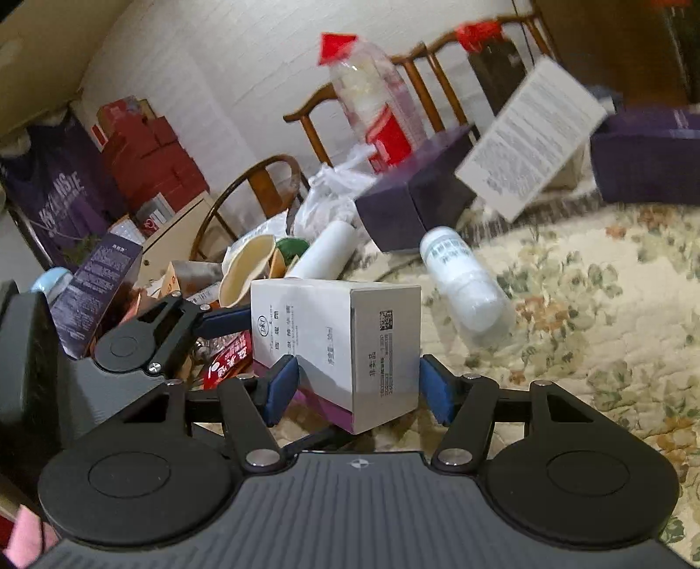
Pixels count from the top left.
Give your best guess for how wide the white bottle near (482, 310) is. In mm, please. A rough figure will do.
Probably around 29 mm.
What's the distance to the long purple box near (419, 196) from the camera position? In mm, please. A rough figure will do.
Approximately 238 mm.
Guess how far the white bottle near (482, 310) is from the lens. In mm, please. A rough figure will do.
Looks like 166 mm.
